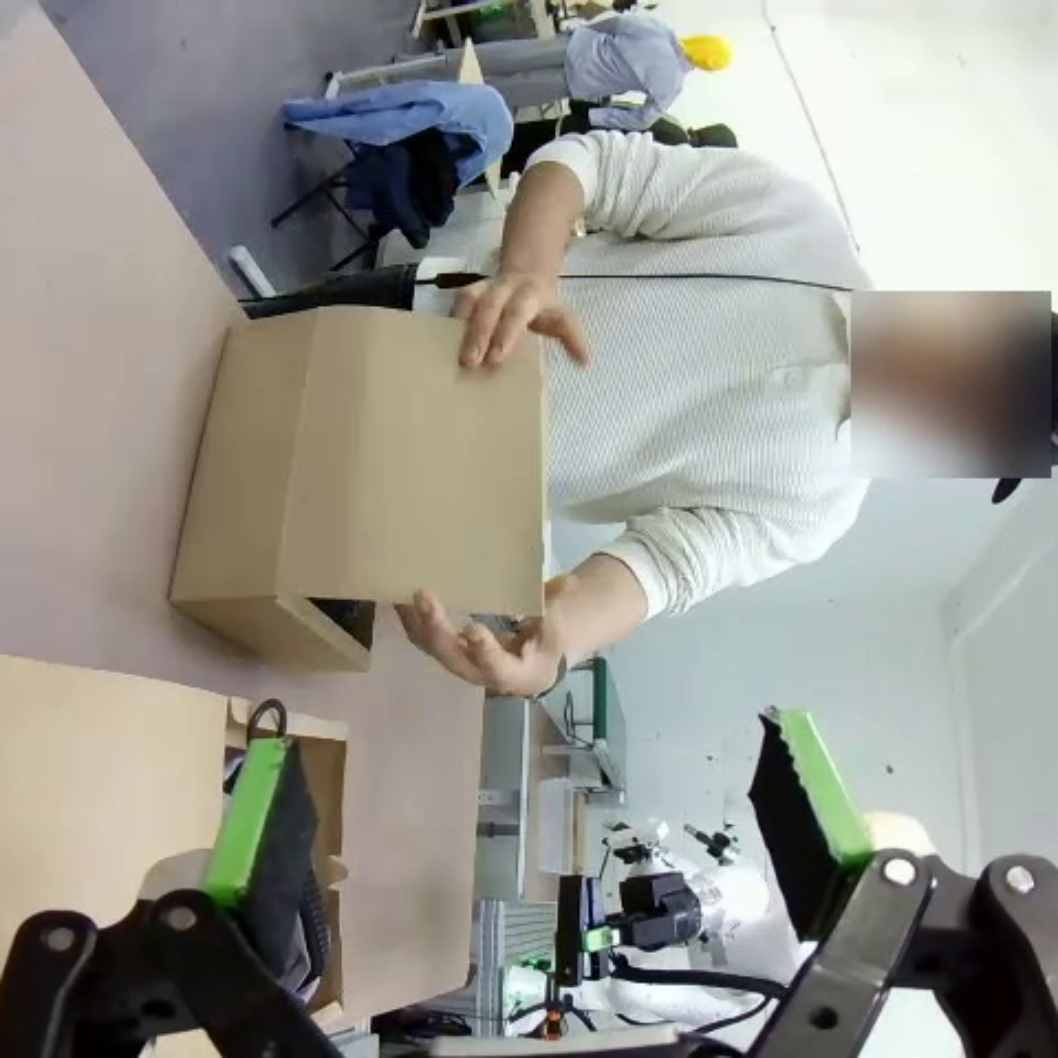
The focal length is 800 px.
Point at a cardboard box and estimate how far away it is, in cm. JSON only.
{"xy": [369, 472], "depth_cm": 56.5}
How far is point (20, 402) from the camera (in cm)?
39.9
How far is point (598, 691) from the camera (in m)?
2.351
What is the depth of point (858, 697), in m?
3.541
